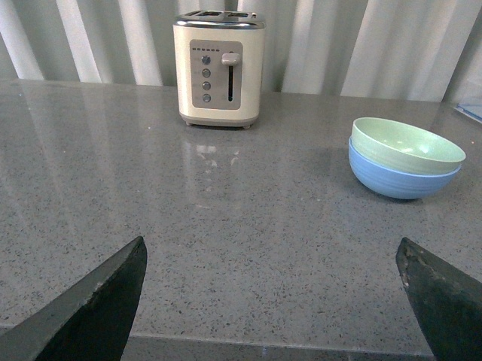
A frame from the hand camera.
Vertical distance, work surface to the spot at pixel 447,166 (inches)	2.5
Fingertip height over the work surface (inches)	5.6
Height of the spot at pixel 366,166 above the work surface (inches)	1.8
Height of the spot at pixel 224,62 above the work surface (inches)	5.0
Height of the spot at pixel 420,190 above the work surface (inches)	1.2
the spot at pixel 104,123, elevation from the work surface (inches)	0.0
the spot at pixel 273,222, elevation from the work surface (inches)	0.0
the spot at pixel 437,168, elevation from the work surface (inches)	2.4
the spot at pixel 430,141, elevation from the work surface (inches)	2.3
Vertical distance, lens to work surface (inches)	8.4
